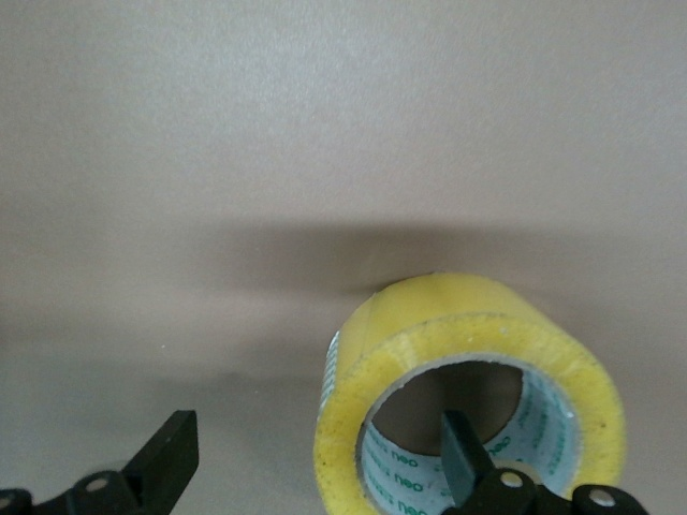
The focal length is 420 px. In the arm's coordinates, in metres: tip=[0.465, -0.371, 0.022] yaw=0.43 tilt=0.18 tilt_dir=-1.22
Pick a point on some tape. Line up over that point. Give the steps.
Tape: pixel (437, 321)
Going straight down, the gripper lands at: (320, 419)
Error right in the image ≈ 0.040 m
Error up in the image ≈ 0.051 m
Image right, in the arm's axes = (cos(yaw), sin(yaw)) = (cos(0.43), sin(0.43)) = (0.909, 0.417)
Image up, in the arm's axes = (-sin(yaw), cos(yaw)) = (-0.417, 0.909)
Move = error right · image right + error up · image up = 0.040 · (0.909, 0.417) + 0.051 · (-0.417, 0.909) = (0.015, 0.063) m
Target = tip + move = (0.465, -0.371) + (0.015, 0.063) = (0.480, -0.308) m
Distance to move = √(0.015² + 0.063²) = 0.065 m
Lined up before moving (within 0.02 m)? 0.065 ≥ 0.02, so no
